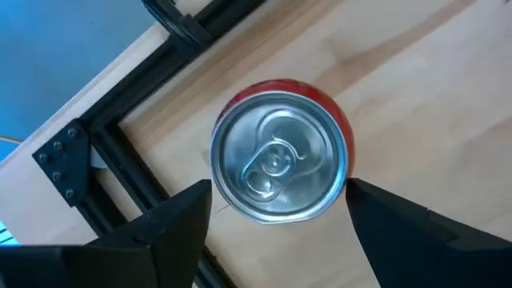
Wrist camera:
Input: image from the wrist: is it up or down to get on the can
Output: Move up in the image.
